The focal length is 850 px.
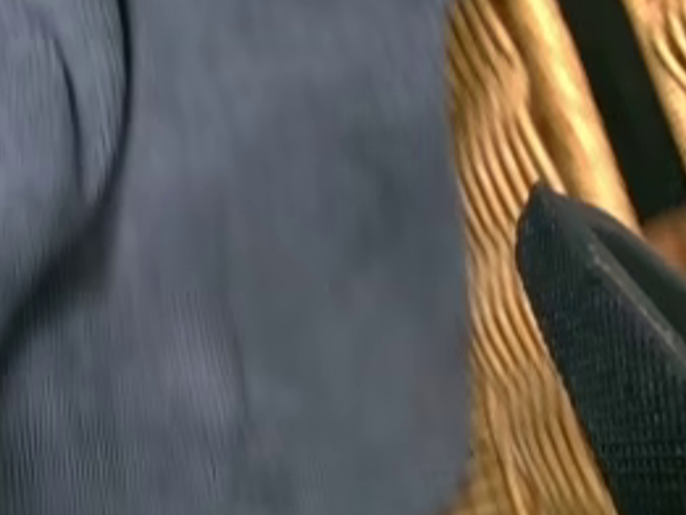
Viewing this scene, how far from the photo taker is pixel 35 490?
15.1cm

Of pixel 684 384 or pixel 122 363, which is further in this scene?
pixel 122 363

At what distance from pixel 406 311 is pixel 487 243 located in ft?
0.135

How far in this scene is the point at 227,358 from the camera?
0.530 feet

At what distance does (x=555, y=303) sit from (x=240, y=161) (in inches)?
2.58

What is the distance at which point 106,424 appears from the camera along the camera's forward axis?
15.6 cm

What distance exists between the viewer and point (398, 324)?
0.173 m

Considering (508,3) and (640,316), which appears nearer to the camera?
(640,316)

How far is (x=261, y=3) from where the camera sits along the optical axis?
0.519 feet

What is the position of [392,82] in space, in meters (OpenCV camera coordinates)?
(0.009, -0.033, 0.167)

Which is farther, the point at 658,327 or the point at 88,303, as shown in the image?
the point at 88,303

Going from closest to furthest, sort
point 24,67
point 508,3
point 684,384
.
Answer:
point 684,384 < point 24,67 < point 508,3

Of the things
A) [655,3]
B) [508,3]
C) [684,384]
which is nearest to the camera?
[684,384]

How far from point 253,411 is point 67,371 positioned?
0.037 m

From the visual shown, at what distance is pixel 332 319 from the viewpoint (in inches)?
6.63

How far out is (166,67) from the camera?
15.5 centimetres

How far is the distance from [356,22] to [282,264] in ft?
0.155

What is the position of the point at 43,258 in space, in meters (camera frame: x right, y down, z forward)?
(-0.054, 0.000, 0.148)

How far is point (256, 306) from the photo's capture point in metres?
0.163

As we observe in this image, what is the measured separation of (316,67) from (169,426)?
0.073m

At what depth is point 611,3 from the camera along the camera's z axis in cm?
27.2

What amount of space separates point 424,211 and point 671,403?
83mm

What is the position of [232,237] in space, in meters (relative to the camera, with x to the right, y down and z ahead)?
(-0.021, -0.004, 0.160)
